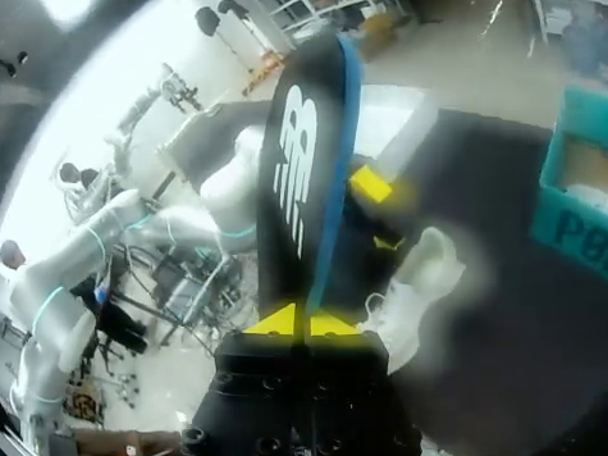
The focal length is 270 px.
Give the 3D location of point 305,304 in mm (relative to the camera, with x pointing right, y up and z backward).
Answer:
(0, -30, -104)

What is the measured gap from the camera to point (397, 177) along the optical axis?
0.651 m

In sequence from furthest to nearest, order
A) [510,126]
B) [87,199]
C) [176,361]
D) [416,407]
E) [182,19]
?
[182,19] > [176,361] > [87,199] > [510,126] > [416,407]

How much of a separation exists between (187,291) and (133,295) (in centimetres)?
184.6

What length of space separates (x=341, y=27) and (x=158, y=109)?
126.08 inches

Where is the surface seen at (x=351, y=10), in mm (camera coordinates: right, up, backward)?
(644, 2921, -2757)

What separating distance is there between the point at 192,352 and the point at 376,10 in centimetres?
413.9

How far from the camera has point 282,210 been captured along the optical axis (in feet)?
0.445

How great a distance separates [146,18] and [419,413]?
5085 millimetres

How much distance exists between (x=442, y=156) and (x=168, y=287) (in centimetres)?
202.0

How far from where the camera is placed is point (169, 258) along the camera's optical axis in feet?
6.276

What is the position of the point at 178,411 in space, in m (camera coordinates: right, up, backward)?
(-0.995, -1.496, -1.630)

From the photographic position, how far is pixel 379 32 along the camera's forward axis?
2548 millimetres

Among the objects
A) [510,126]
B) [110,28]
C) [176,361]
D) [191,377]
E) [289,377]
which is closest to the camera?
[289,377]

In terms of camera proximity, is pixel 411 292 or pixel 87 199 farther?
pixel 87 199

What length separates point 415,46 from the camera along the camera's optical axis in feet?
7.921

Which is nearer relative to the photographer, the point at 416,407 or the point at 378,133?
the point at 416,407

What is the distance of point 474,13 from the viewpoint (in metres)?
2.100

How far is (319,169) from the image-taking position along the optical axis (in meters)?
0.094

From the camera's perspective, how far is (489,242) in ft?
1.413

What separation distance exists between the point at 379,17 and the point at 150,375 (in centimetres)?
468.3

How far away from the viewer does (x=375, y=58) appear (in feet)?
8.949

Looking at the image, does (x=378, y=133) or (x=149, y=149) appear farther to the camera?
(x=149, y=149)
